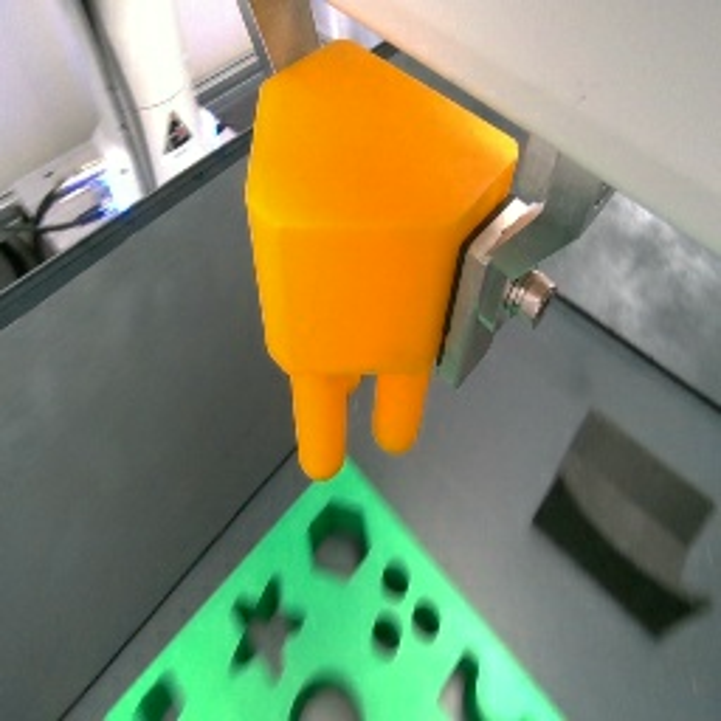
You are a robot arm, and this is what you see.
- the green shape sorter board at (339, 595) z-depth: 34.4 cm
